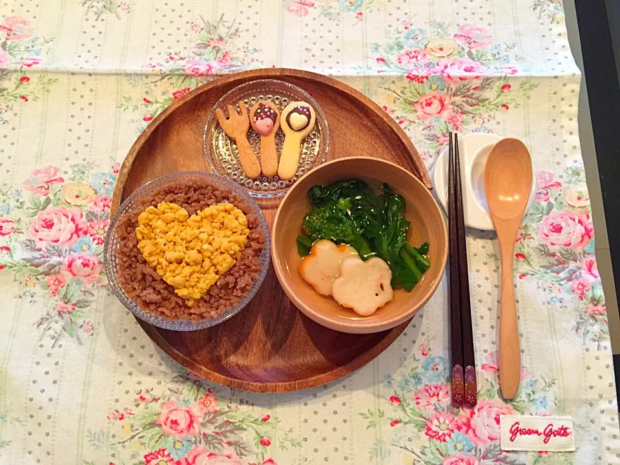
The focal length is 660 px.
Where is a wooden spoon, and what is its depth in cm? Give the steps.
Pixel: (507, 224)
Endpoints: (507, 139), (507, 398)
Size in the image = 398 − 139 = 259 px
True size ≈ 21.3 cm
Distance = focal length × true size / size in the image = 660 × 21.3 / 259 = 54.3 cm
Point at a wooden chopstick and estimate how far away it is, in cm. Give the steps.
Pixel: (460, 290)
Endpoints: (454, 135), (467, 406)
Size in the image = √((467 − 454)² + (406 − 135)²) = 271 px
True size ≈ 21.6 cm
Distance = focal length × true size / size in the image = 660 × 21.6 / 271 = 52.6 cm
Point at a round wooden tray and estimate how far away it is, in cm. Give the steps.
Pixel: (271, 314)
Endpoints: (266, 71), (268, 391)
Size in the image = √((268 − 266)² + (391 − 71)²) = 320 px
True size ≈ 25.4 cm
Distance = focal length × true size / size in the image = 660 × 25.4 / 320 = 52.4 cm
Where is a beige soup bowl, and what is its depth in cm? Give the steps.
Pixel: (417, 236)
Endpoints: (283, 286), (435, 202)
Size in the image = √((435 − 283)² + (286 − 202)²) = 174 px
True size ≈ 13.2 cm
Distance = focal length × true size / size in the image = 660 × 13.2 / 174 = 50.1 cm
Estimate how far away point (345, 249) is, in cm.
51.5
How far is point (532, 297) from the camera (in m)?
0.550
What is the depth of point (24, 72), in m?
0.601
